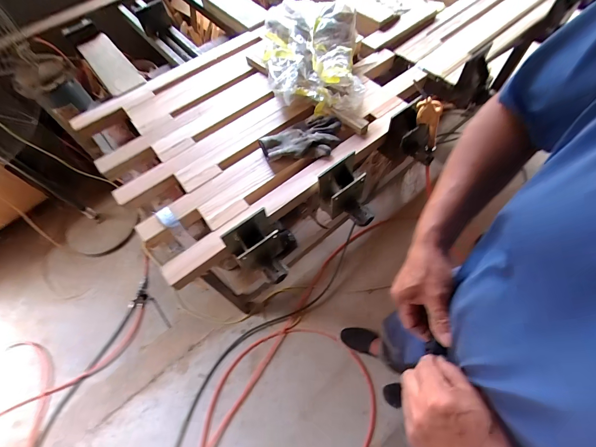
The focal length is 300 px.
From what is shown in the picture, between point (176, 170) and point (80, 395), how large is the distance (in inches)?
45.68

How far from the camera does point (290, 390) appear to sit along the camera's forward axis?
4.017ft

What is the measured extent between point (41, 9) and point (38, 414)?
1.858 meters

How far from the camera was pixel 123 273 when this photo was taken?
1417 mm

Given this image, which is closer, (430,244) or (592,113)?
(592,113)

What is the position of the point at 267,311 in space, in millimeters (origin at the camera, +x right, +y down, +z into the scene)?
(-139, 401, 1343)

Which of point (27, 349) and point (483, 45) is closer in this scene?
point (483, 45)

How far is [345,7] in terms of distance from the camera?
2.618 ft

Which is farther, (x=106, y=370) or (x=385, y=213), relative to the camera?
(x=385, y=213)

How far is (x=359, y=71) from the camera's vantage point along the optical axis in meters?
0.834

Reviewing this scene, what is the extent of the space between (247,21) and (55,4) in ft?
3.699

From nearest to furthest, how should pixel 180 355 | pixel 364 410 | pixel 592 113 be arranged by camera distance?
pixel 592 113 → pixel 364 410 → pixel 180 355

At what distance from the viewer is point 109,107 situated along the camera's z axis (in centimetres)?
81.9

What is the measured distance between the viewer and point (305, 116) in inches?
30.89

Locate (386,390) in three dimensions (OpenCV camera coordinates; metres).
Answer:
(0.346, 0.652, 1.153)

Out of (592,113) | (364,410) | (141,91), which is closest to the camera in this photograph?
(592,113)

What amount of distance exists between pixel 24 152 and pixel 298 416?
1573 mm

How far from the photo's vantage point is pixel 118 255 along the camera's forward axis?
4.734 ft

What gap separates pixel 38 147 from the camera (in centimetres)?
125.3

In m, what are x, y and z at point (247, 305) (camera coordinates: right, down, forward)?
(-0.231, 0.373, 1.341)

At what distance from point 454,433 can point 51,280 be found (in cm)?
177.6

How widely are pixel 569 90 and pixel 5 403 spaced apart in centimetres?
194.7

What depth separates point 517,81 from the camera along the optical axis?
36.0 cm
